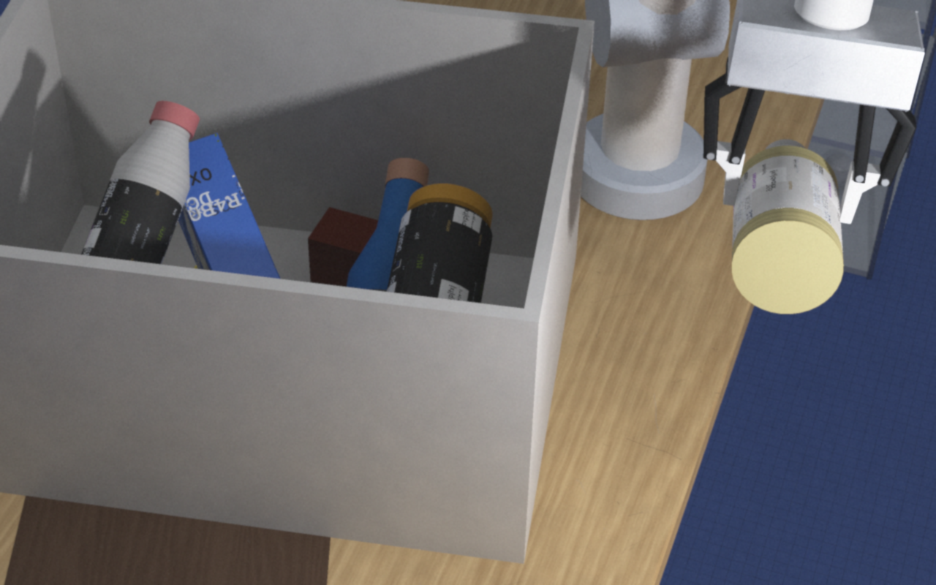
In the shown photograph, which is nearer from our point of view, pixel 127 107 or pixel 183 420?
pixel 183 420

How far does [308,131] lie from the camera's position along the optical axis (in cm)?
129.8

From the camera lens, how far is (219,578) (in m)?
1.13

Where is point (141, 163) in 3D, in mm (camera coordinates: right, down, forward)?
(-206, -82, 1108)

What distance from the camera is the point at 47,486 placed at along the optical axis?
116.3cm

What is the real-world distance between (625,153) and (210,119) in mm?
323

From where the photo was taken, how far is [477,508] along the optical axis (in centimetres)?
110.8

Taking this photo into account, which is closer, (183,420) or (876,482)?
(183,420)

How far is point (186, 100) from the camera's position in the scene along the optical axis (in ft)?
4.25

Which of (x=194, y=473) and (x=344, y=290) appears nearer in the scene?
(x=344, y=290)

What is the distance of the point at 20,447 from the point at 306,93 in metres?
0.33

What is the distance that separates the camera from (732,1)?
5.292 ft

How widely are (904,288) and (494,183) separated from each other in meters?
1.49

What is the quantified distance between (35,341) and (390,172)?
0.995 feet

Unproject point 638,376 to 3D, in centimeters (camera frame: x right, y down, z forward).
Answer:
(12.3, 6.0, 126.4)

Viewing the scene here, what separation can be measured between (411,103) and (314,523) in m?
0.32

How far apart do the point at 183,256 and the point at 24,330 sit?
29.2cm

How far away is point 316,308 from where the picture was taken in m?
1.01

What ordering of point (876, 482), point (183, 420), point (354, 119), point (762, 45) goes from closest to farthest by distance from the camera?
1. point (762, 45)
2. point (183, 420)
3. point (354, 119)
4. point (876, 482)

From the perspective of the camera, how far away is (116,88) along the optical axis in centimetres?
129.9

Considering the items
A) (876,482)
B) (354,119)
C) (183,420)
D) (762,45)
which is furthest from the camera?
(876,482)

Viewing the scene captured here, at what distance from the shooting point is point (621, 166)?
4.530ft

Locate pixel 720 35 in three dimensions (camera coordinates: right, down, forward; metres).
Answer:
(0.185, -0.189, 1.286)
